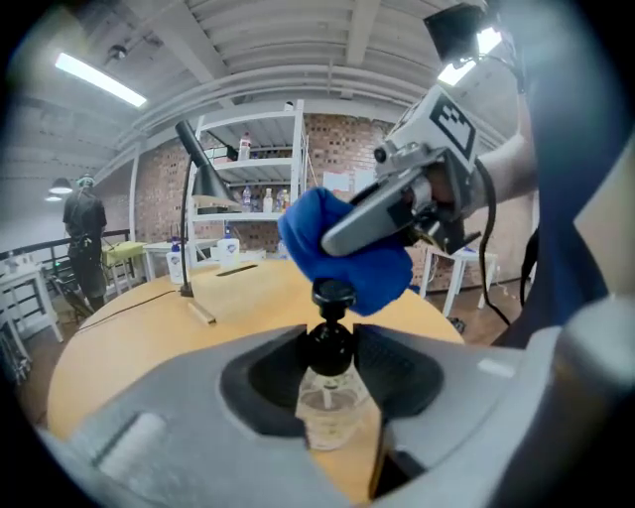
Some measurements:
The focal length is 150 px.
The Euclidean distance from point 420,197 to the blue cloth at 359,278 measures 8.2 centimetres.
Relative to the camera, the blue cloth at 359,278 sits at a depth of 11.8 centimetres.
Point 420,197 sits 10.5 centimetres from the camera.
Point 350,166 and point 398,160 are 169.1 centimetres apart.
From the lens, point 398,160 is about 12.0 centimetres away.
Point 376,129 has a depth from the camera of 146.9 centimetres.
